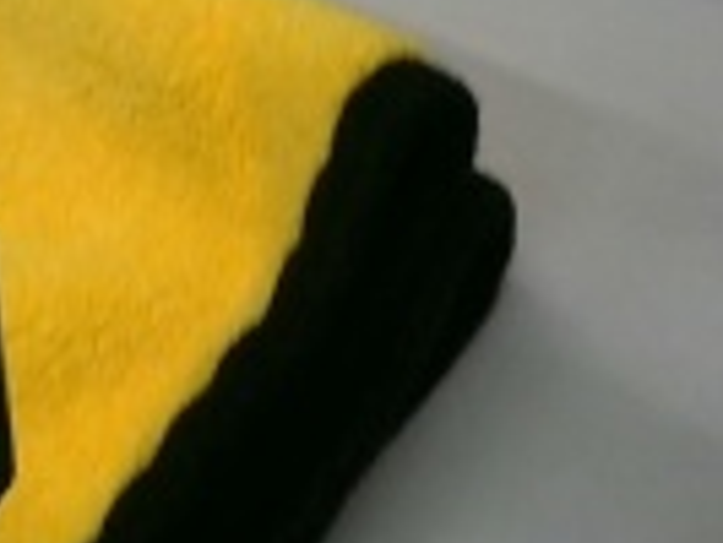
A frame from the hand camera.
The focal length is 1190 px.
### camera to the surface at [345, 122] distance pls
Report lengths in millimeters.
148 mm

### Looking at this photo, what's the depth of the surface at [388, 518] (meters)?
0.146 m

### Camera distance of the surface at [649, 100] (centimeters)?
17.0 cm

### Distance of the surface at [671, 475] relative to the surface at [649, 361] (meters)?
0.015 m

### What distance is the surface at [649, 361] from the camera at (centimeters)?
14.9 cm

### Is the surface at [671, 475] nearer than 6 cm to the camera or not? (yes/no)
no

